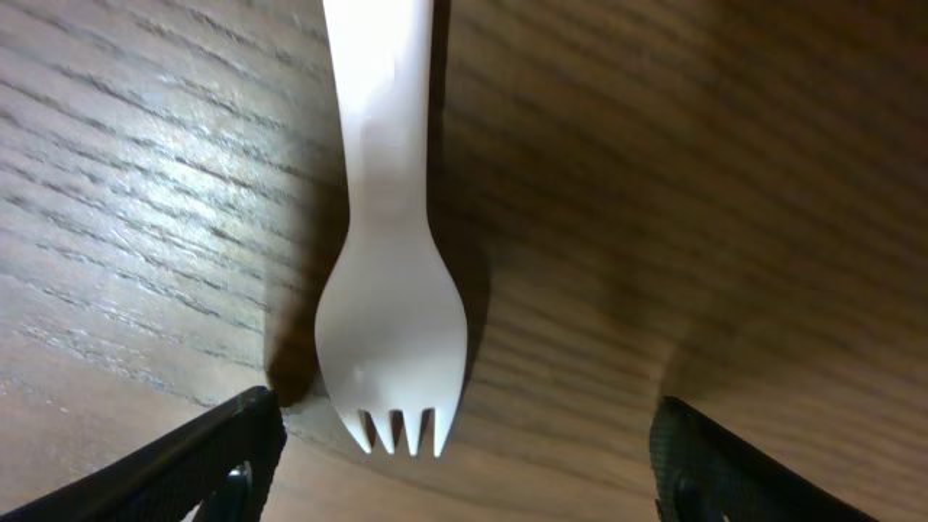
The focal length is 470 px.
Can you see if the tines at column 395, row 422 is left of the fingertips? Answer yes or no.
Yes
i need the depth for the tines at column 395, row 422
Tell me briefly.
Around 0.099 m.
